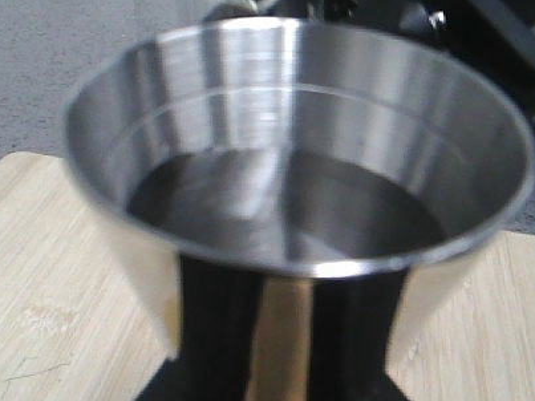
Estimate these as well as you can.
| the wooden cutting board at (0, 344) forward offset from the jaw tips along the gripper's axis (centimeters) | 9.1 |
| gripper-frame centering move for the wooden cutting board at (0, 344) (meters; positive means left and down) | (0.089, 0.055) |
